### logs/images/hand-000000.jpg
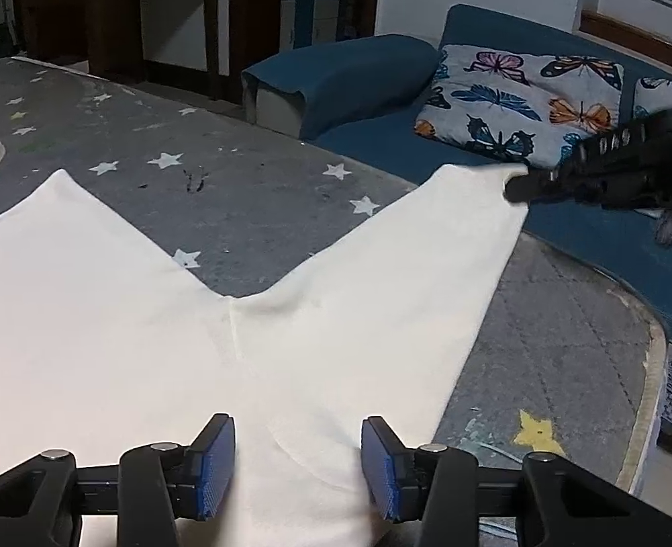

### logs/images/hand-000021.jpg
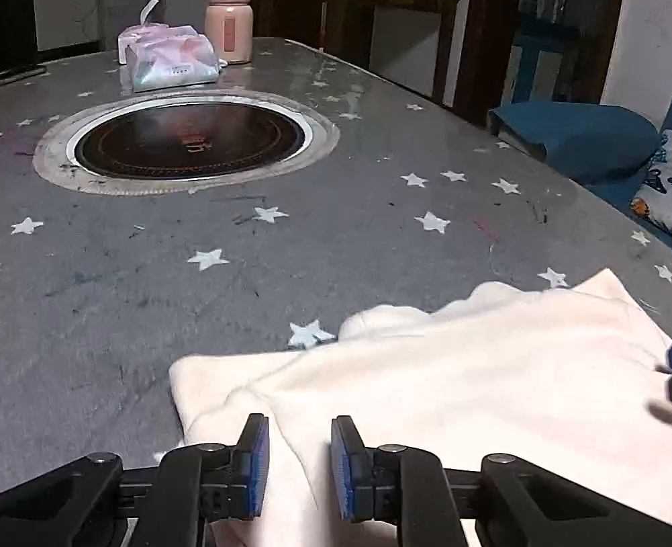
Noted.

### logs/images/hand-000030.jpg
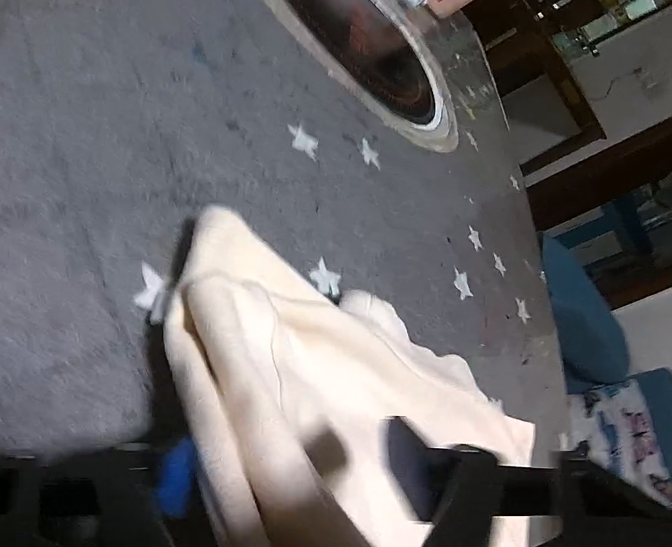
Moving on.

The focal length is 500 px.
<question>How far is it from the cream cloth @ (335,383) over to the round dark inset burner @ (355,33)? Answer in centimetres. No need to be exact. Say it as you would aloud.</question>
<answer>thirty-seven centimetres</answer>
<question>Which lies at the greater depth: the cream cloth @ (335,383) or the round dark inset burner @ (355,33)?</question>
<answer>the round dark inset burner</answer>
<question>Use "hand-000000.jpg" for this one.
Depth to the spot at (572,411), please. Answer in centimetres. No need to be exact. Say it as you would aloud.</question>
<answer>twenty-one centimetres</answer>
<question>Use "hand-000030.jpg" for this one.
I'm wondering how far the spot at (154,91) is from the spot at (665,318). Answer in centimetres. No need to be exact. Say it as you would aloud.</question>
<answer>two hundred nine centimetres</answer>
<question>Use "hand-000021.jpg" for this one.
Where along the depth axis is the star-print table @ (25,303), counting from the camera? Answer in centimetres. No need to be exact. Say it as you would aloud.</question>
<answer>twenty-five centimetres</answer>
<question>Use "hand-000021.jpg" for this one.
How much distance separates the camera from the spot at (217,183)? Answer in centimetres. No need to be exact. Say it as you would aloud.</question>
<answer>forty centimetres</answer>
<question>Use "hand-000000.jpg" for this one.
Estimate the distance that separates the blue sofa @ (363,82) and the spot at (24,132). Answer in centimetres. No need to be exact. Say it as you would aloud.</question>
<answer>one hundred two centimetres</answer>
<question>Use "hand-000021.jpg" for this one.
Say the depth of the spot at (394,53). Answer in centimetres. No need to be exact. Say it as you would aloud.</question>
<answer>two hundred eighty-nine centimetres</answer>
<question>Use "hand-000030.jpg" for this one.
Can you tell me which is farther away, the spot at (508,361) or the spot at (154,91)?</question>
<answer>the spot at (508,361)</answer>
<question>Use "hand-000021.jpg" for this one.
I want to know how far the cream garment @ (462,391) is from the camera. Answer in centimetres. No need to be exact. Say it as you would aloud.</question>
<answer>twenty centimetres</answer>
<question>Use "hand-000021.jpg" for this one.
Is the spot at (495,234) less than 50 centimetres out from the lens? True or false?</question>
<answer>true</answer>
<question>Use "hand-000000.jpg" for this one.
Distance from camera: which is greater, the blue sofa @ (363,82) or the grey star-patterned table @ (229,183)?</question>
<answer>the blue sofa</answer>
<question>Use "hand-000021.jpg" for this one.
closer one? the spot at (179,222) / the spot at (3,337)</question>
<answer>the spot at (3,337)</answer>
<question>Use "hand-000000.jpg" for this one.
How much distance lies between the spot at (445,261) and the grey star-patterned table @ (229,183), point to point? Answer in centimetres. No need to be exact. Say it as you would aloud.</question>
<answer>seventeen centimetres</answer>
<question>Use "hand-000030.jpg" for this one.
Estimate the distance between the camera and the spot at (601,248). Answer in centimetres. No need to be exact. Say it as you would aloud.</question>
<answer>three hundred seventeen centimetres</answer>
